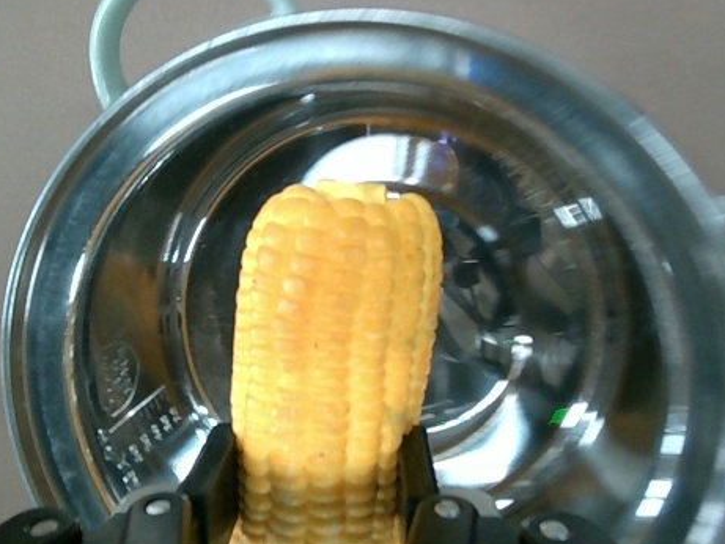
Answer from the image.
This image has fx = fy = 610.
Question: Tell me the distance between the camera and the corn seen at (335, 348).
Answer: Around 14.5cm

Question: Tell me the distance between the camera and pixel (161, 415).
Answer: Around 21.1cm

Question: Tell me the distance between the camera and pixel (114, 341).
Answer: Around 20.1cm

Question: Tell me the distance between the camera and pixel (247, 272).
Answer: Around 15.0cm

